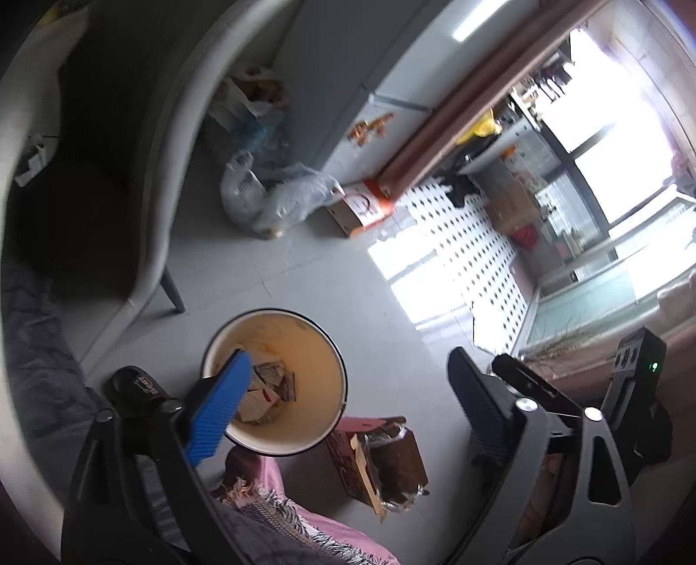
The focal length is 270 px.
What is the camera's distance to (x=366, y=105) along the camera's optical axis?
2.199 feet

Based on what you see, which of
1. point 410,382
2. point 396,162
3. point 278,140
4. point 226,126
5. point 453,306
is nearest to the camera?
point 226,126

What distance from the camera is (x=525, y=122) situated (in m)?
1.496

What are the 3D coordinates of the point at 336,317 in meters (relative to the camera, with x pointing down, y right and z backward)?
(0.140, -0.043, -0.956)

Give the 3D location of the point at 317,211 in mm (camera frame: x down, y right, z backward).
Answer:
(-286, -131, -1119)

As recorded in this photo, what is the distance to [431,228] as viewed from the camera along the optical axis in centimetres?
151.4

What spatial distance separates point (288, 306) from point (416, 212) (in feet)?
3.260

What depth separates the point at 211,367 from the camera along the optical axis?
349 mm

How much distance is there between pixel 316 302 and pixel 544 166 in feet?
8.346

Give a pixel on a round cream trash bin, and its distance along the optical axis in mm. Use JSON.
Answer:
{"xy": [300, 348], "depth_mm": 517}

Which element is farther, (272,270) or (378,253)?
(378,253)

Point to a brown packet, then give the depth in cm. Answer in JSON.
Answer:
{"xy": [383, 461], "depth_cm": 55.7}

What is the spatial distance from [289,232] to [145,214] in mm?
809

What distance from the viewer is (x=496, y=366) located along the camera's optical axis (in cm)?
18.0

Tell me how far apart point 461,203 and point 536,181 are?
1.024 m

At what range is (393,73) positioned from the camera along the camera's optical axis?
0.574 meters

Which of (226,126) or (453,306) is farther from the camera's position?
(453,306)

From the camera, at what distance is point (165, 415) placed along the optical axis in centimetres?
7.8

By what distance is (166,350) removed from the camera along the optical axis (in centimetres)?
61.6
